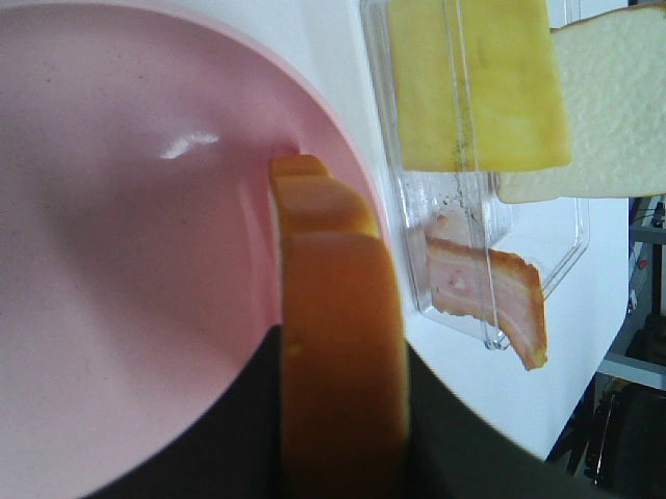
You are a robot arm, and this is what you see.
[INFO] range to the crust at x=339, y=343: 7 centimeters
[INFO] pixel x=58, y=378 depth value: 15 centimeters
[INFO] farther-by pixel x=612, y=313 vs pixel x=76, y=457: 43 centimeters
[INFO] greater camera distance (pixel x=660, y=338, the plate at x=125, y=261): Pixel x=660, y=338
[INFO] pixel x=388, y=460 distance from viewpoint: 7 centimeters
